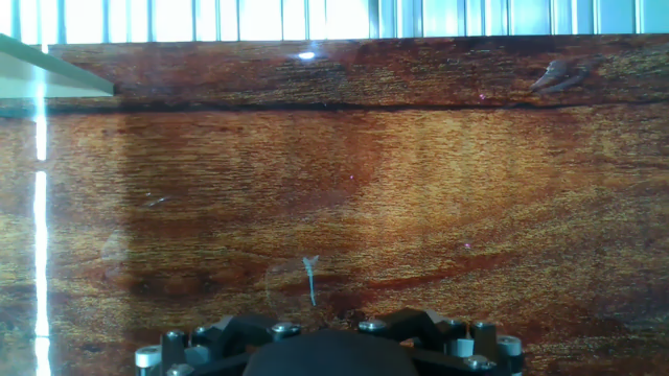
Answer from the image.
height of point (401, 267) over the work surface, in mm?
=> ~0 mm
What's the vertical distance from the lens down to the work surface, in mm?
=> ~423 mm
